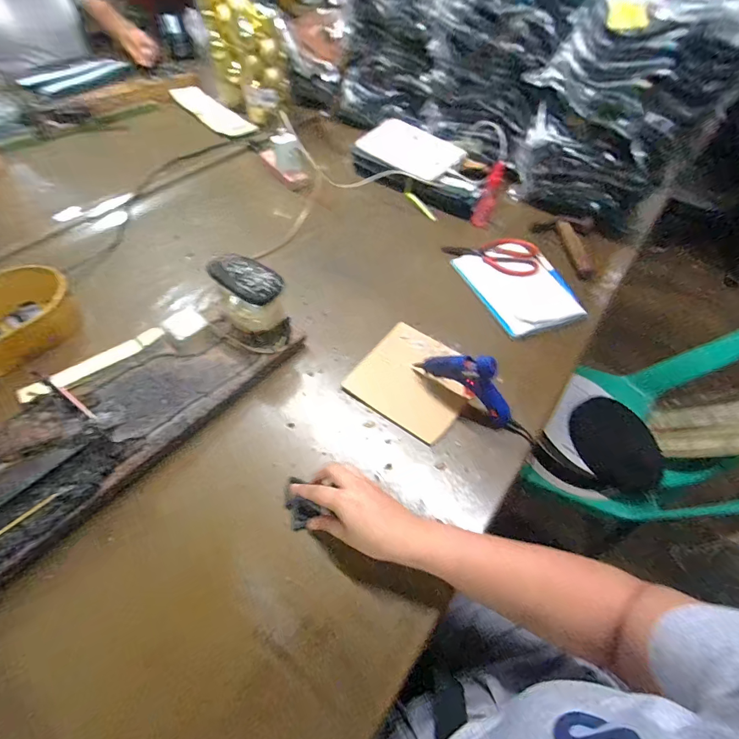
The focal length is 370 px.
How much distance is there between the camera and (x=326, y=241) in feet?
2.426

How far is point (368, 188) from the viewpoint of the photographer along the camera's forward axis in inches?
33.76

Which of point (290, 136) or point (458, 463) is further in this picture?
point (290, 136)

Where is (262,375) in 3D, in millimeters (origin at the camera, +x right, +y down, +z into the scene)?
(-153, 11, 524)

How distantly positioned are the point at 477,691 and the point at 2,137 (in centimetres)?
144.8

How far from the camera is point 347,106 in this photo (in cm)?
106.8

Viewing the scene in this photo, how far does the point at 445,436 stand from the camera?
48.9cm

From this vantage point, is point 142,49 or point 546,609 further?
point 142,49

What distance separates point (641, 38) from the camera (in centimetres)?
63.5

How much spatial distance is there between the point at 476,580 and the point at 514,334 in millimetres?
401

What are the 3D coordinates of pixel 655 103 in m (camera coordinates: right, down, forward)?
(0.477, -0.442, 0.656)

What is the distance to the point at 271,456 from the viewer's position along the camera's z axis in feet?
1.513

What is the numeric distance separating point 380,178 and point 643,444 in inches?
32.83

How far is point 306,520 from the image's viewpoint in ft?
1.351

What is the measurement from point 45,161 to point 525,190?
1.116m

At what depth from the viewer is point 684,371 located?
0.888m

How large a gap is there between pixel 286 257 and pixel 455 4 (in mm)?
602

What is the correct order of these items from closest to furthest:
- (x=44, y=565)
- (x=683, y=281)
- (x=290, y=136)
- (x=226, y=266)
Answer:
(x=44, y=565)
(x=226, y=266)
(x=290, y=136)
(x=683, y=281)

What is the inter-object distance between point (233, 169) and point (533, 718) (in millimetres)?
1080

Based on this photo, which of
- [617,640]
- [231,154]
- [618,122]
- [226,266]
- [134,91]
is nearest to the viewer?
[617,640]

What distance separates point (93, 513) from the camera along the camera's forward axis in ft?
1.289

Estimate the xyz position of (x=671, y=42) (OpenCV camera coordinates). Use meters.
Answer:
(0.474, -0.513, 0.622)

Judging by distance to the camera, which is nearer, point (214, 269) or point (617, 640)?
point (617, 640)
